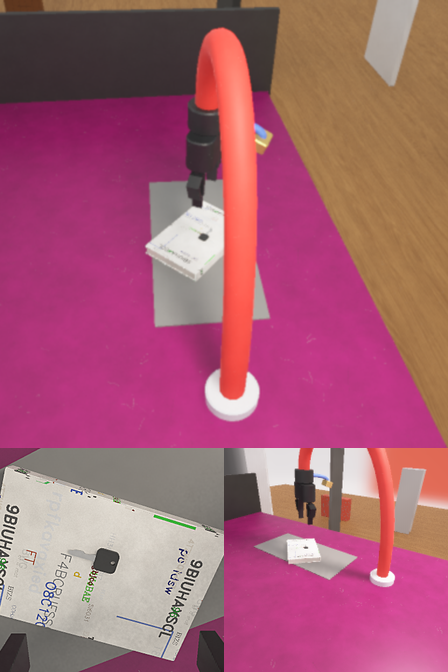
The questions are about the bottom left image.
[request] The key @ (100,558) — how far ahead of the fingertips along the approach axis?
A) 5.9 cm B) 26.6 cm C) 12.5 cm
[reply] C) 12.5 cm
